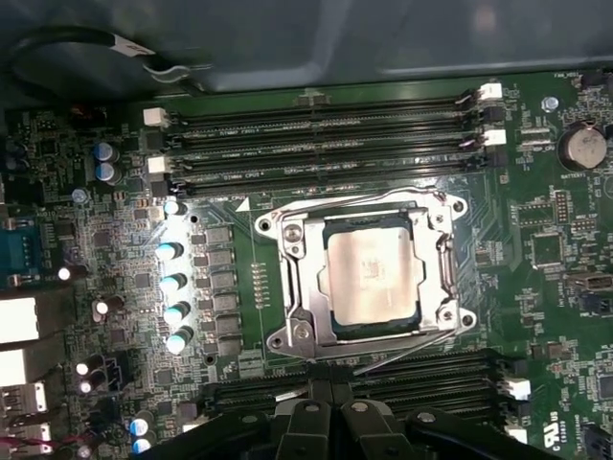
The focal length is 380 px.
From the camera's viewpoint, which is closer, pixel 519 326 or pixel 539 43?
pixel 539 43

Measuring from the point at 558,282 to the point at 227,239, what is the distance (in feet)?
0.55

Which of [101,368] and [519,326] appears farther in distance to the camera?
[519,326]

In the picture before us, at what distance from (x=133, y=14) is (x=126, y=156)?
0.07 m

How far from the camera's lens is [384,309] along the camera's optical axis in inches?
7.02

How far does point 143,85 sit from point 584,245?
0.751ft

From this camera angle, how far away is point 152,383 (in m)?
0.18

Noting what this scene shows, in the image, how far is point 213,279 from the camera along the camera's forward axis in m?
0.17

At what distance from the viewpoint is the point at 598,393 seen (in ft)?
0.64

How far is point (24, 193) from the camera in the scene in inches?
6.35

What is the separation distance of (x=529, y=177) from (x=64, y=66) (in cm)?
21.2

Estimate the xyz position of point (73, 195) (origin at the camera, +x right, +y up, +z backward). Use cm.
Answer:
(-10.7, 1.8, -17.2)

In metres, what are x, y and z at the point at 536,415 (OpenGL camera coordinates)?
(0.119, -0.093, -0.194)

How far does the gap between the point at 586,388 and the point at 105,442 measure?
0.24 metres

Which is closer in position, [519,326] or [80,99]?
[80,99]

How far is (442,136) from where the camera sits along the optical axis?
18.3 cm

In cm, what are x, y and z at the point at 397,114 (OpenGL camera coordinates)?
(4.4, 5.8, -18.3)

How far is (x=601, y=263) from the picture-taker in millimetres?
195

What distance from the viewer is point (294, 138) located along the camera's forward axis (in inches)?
7.03

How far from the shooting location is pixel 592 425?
0.642 ft

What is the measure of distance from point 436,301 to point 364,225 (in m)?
0.05
